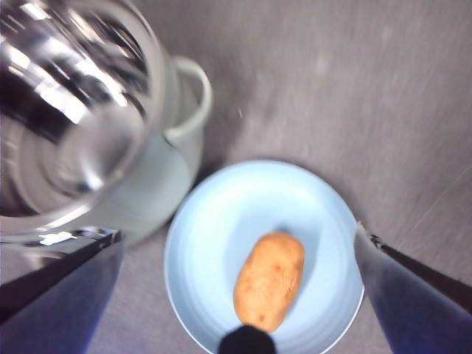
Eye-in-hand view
> Estimate the offset from the camera to the lid in cm, expressed along x right, y up, z backward.
-20.8, 6.8, -39.8
> Estimate the camera-relative 3D coordinates of the steamer. Units: cm. Axes: x right, y up, z backward.
-7.2, -0.9, -31.6
> How is the potato positioned relative to the camera? Give its x, y, z in cm, where the axes are x right, y up, z backward.
2.4, -9.3, -29.5
